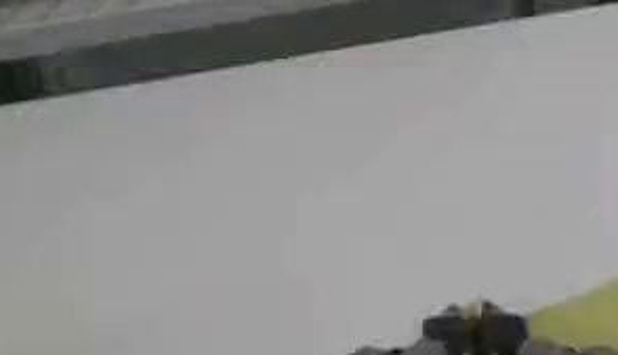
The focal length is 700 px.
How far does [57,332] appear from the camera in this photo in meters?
0.263

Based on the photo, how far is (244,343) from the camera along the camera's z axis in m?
0.235

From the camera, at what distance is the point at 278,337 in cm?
23.3

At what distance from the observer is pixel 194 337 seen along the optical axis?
24.4cm

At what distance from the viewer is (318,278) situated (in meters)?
0.254
